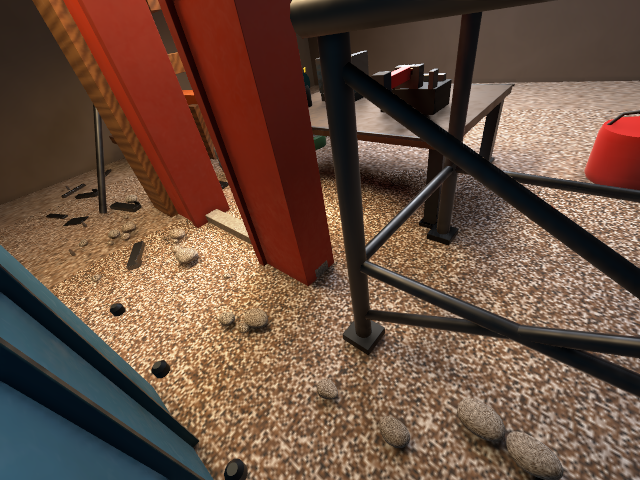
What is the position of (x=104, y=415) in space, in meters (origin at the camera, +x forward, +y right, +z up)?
(0.321, -0.243, -0.198)

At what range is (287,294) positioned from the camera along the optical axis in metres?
1.145

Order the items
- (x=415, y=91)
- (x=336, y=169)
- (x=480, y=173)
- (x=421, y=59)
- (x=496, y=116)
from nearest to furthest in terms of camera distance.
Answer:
1. (x=480, y=173)
2. (x=336, y=169)
3. (x=415, y=91)
4. (x=496, y=116)
5. (x=421, y=59)

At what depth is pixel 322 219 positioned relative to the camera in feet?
3.576

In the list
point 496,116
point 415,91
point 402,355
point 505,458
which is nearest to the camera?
point 505,458

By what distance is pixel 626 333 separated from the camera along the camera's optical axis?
2.697ft

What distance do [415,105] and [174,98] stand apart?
1143 mm

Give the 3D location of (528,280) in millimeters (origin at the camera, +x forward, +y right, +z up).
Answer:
(1019, 745, -145)

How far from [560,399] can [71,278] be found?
2.032 metres

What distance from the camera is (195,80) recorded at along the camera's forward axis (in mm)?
845

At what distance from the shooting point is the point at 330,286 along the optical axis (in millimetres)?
1143

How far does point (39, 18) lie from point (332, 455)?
3693 mm

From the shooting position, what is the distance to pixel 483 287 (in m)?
1.025

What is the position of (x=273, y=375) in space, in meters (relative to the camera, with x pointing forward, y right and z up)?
(0.886, -0.144, -0.421)

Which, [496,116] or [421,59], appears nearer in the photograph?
[496,116]

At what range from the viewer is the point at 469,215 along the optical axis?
1366 mm

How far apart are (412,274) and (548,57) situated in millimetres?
3134

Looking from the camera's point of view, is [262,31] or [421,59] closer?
[262,31]

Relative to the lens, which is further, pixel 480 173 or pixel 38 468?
pixel 480 173

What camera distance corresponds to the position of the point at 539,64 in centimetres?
284.4

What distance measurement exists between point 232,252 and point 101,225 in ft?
3.669

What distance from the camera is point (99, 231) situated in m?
1.823

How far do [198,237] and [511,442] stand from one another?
152.6 centimetres
